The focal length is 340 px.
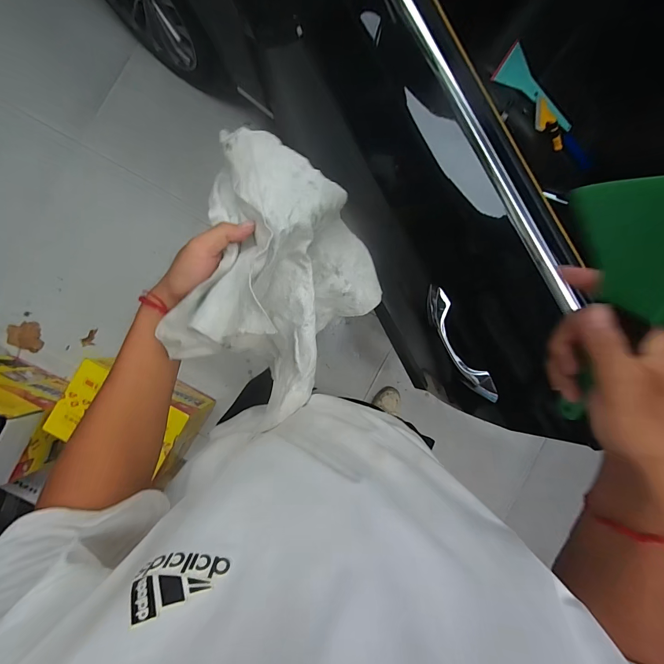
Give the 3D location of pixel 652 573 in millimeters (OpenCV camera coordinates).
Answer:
(266, 200, 282)

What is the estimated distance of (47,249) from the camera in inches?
56.01

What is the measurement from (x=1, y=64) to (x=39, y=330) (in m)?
1.090

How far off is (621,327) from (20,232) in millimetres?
1935

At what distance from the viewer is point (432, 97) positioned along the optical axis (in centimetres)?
51.4

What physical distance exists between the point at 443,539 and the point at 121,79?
6.085 feet

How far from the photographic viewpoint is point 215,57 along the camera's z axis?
42.94 inches

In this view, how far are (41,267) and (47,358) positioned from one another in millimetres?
390

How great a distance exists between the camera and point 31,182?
1389 mm

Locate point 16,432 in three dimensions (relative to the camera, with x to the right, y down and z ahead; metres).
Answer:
(-0.944, 0.301, 1.016)

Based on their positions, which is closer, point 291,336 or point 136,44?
point 291,336

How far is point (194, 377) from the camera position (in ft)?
4.471

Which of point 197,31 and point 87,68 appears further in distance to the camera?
point 87,68

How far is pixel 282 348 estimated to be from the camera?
44.2 cm

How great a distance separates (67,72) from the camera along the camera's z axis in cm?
136.5

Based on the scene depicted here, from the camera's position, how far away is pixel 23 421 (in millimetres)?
1024

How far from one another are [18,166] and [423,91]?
1.678 metres

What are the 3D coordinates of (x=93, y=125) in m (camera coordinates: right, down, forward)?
(-0.959, -0.831, 1.365)

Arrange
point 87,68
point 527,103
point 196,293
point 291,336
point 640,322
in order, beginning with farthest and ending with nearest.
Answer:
point 87,68, point 527,103, point 291,336, point 196,293, point 640,322

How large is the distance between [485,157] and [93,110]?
158.2cm

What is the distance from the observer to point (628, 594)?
298 millimetres

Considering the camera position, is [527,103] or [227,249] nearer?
[227,249]

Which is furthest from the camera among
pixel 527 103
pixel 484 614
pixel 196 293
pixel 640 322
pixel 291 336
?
pixel 527 103
